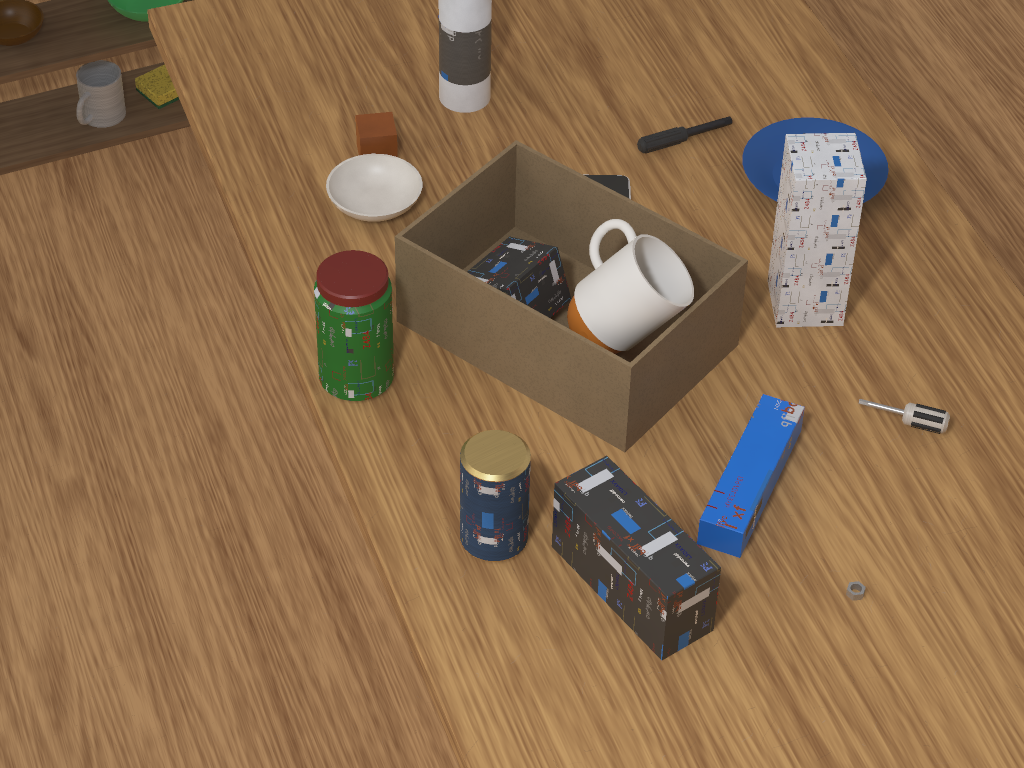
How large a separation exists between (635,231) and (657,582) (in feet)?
1.589

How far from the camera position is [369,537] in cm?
233.6

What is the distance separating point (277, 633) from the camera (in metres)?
3.317

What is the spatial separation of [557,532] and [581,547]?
0.129 feet

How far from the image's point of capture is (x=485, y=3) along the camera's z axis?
2700mm

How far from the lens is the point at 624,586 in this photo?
2228 mm

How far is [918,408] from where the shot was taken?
2.433 m

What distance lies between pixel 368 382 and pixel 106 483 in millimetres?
1170

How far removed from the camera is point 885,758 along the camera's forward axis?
2.156 metres

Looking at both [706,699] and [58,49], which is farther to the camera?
[58,49]

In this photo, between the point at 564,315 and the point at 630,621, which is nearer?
the point at 630,621

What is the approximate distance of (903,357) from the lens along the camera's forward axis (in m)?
2.518

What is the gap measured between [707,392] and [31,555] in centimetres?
130.4

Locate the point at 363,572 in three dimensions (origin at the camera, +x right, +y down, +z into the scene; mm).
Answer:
(-209, 266, 3397)

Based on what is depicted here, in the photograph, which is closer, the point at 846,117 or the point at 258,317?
the point at 846,117

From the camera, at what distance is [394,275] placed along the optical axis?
8.510ft

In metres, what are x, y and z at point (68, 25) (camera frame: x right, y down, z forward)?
(-0.729, -0.589, 3.957)
